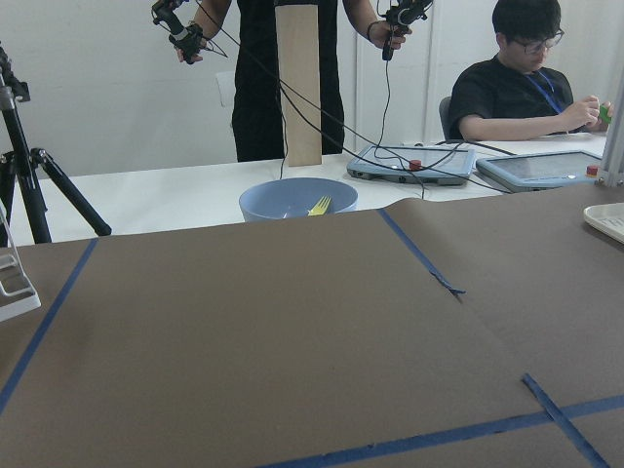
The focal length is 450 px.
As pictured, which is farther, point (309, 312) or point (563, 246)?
point (563, 246)

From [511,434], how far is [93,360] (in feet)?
1.09

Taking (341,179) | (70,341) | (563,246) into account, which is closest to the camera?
(70,341)

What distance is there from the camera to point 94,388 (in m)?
0.36

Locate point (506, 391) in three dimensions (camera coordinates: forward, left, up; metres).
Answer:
(0.339, -0.145, -0.116)

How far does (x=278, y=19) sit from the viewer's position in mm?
1085

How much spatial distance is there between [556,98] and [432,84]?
1.08 metres

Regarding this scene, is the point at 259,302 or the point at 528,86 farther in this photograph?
the point at 528,86

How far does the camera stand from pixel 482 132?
1.41m

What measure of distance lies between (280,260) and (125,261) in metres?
0.19

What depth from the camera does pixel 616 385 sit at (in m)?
0.34

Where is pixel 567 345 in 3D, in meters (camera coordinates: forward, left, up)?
(0.382, -0.216, -0.092)

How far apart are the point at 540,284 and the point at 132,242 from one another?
489mm

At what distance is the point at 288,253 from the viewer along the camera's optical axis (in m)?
0.55

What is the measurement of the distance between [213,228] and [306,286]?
0.20m

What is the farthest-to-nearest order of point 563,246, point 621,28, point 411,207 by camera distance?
1. point 621,28
2. point 411,207
3. point 563,246

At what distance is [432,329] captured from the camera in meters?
0.41

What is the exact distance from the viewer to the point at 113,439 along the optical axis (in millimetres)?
312

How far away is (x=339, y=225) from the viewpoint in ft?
2.02

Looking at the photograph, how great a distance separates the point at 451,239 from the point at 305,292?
0.21m

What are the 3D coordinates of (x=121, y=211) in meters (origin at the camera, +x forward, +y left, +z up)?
(0.975, 0.411, 0.055)

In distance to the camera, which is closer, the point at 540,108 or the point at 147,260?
the point at 147,260

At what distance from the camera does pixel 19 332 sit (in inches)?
16.73
